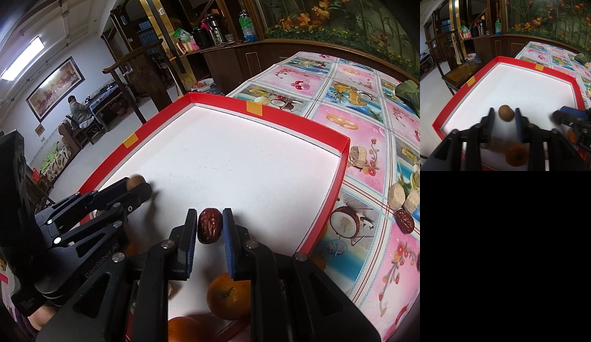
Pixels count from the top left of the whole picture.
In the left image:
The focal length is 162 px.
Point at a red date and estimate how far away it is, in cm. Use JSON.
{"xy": [209, 229], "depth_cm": 10.9}
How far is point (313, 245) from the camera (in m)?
0.08
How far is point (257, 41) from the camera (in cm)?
95.2
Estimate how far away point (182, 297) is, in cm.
10.1
